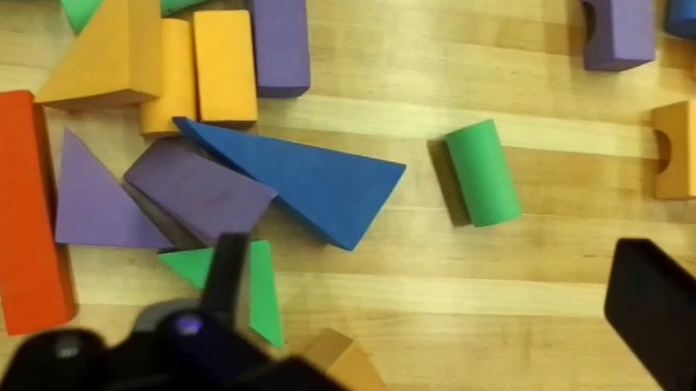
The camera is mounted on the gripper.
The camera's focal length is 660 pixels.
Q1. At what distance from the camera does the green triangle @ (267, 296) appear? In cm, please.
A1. 43.5 cm, roughly.

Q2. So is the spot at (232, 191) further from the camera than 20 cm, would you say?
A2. Yep.

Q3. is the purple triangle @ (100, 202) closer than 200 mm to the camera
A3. Nope.

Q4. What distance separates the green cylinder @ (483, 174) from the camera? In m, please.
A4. I'd say 0.487 m.

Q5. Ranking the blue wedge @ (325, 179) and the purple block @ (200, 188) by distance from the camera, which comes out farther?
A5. The blue wedge is farther.

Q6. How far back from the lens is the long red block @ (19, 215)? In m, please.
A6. The long red block @ (19, 215) sits about 0.397 m away.

